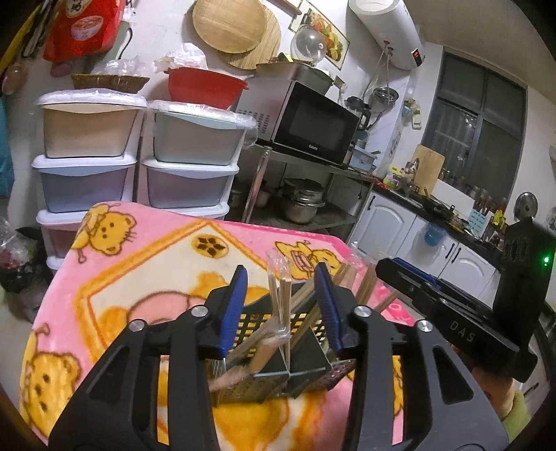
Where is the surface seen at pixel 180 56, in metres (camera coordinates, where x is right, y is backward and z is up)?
(-0.306, -0.477, 0.523)

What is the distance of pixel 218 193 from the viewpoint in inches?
30.36

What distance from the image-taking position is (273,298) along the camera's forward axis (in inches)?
7.31

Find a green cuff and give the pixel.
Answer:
[516, 417]

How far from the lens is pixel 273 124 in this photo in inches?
29.33

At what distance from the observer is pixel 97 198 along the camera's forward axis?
460 mm

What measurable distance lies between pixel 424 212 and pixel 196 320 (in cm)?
169.6

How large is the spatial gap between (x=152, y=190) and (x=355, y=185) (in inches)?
60.90

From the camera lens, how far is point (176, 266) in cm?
38.7

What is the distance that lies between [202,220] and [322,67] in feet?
4.226

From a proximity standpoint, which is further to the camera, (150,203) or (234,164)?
(234,164)

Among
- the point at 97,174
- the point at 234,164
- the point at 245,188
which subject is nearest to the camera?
the point at 97,174

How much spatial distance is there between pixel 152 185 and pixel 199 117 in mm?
257

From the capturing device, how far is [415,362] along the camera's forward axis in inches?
1.96

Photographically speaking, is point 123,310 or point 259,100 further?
point 259,100

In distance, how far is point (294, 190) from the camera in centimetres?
109.3

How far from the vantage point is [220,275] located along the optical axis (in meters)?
0.415

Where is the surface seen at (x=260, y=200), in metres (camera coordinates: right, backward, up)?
(-0.091, -1.143, 0.111)
